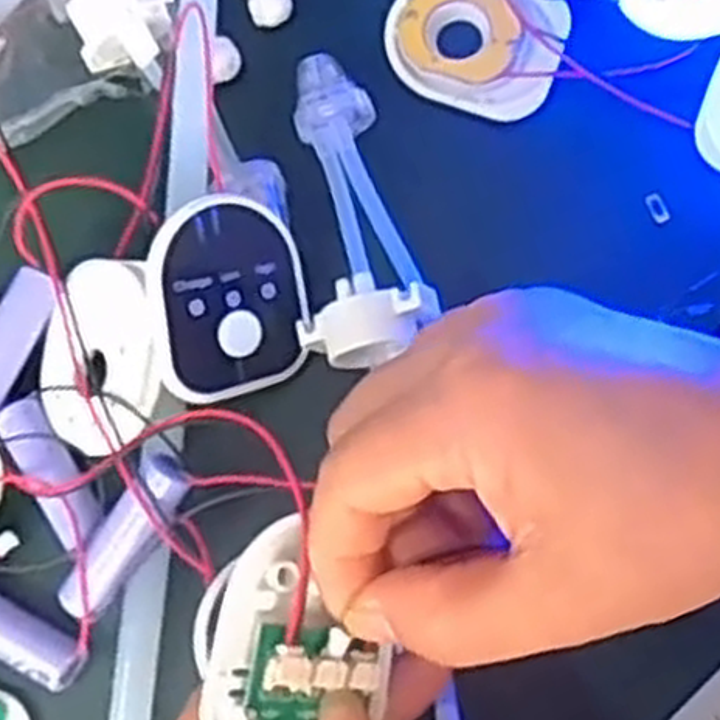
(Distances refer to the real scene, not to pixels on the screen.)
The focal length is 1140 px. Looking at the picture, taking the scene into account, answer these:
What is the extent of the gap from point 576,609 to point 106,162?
0.252m

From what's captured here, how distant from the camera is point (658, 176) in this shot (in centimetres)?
35.1

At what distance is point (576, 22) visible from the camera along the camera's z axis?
1.180 ft

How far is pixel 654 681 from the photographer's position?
31.6 cm

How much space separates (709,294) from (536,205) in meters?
0.062

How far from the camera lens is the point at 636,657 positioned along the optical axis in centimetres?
31.8

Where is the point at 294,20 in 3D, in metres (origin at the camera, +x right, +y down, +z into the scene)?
(-0.021, -0.114, 0.384)

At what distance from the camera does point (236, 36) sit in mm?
379

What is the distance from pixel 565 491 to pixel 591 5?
198 millimetres

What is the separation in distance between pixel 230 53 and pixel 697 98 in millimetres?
153

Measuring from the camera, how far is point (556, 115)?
14.17 inches

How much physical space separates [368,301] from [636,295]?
0.084 metres

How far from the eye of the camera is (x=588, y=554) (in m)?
0.228

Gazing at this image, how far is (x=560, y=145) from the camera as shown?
35.9 centimetres

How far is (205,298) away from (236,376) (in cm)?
2.5

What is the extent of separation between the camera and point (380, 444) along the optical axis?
237mm

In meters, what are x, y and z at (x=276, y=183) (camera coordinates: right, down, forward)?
(-0.025, -0.055, 0.357)

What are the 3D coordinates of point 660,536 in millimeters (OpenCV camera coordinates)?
(61, 36, 226)
